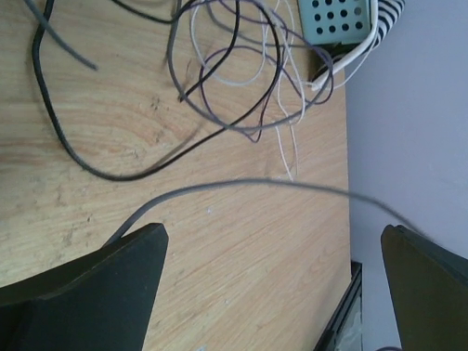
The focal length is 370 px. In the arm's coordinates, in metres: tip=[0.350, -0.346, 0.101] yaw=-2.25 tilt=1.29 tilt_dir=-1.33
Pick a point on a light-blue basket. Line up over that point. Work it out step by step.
Light-blue basket: at (333, 9)
Spot straight below the gripper: (97, 226)
Error right in the picture ~ 0.257 m
Error up in the picture ~ 0.217 m
Picture right, in the arm's axes = (cos(yaw), sin(yaw)) = (cos(-2.25), sin(-2.25)) = (-0.628, -0.778)
Picture up, in the arm's axes = (-sin(yaw), cos(yaw)) = (0.778, -0.628)
Move = error right * picture right + error up * picture up = 0.257 * (-0.628, -0.778) + 0.217 * (0.778, -0.628) = (0.007, -0.336) m
New position = tip + move = (0.350, -0.346) + (0.007, -0.336) = (0.357, -0.682) m
Distance to move = sqrt(0.007**2 + (-0.336)**2) = 0.336 m
Already lined up (within 0.02 m)? 0.336 >= 0.02, so no
